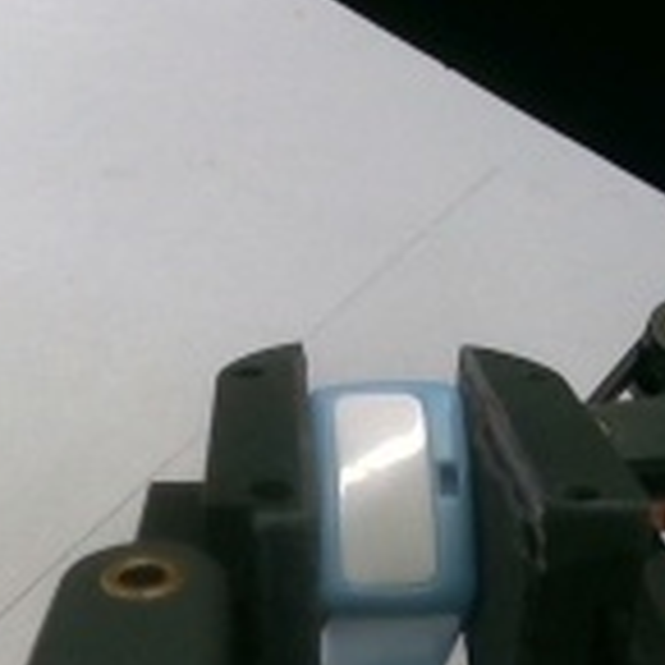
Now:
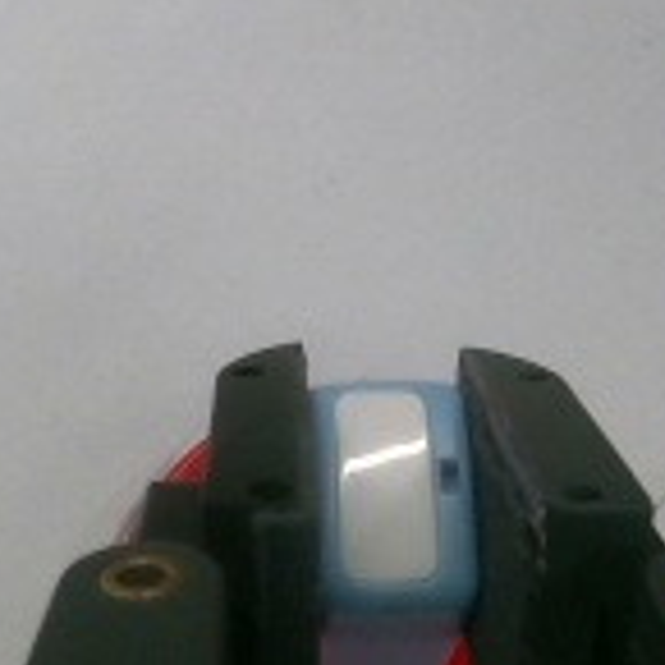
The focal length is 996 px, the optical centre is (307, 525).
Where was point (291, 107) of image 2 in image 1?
out of view
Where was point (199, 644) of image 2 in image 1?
on the gripper
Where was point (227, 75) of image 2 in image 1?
out of view
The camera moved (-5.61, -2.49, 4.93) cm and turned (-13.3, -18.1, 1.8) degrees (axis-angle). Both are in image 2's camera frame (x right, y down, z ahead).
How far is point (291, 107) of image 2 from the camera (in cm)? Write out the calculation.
In image 1: out of view, so can't triangulate
Depth by eye ≈ 20.1 cm
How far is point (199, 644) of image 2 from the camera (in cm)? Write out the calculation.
In image 1: it moves with the camera, so can't triangulate
Depth by eye ≈ 7.2 cm
